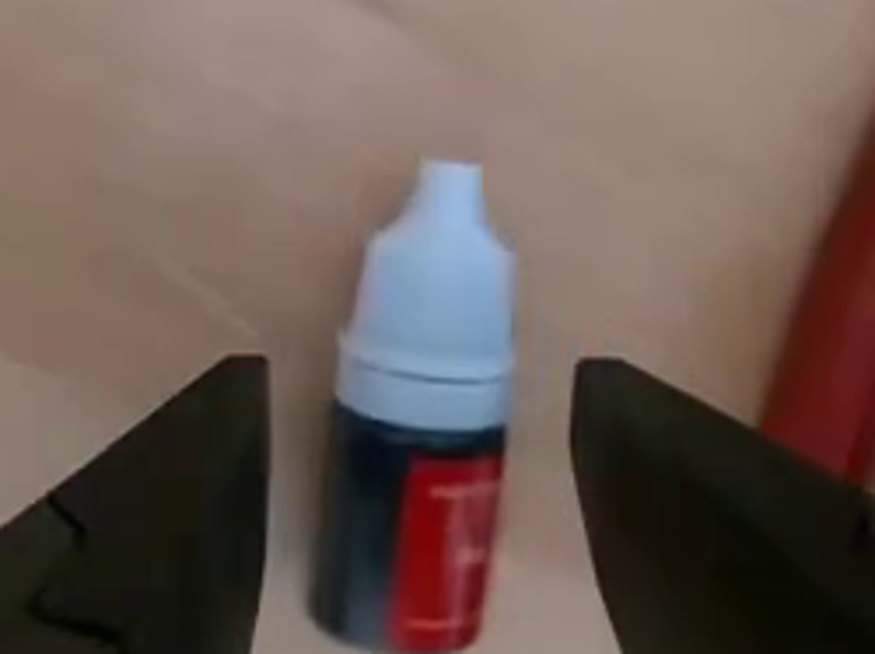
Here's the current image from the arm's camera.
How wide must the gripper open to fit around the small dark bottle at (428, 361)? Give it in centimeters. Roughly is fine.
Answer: Around 2 cm across.
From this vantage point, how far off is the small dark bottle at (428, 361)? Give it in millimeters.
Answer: I'd estimate 116 mm.
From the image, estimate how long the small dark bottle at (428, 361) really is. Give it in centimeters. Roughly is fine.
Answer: I make the small dark bottle at (428, 361) about 5 cm.
